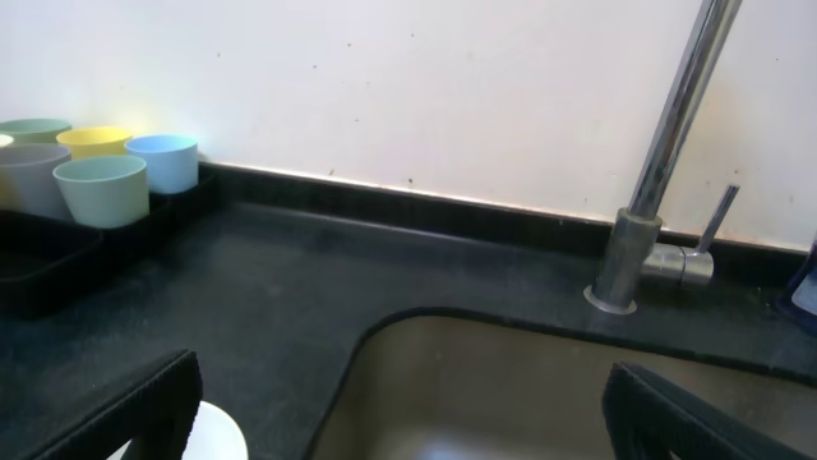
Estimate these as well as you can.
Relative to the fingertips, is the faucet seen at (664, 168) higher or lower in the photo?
higher

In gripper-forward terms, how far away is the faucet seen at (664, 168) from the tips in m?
approximately 0.256 m

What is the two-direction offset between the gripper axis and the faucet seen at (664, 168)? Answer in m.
right by 0.206 m; down by 0.040 m

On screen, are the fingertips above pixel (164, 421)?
yes

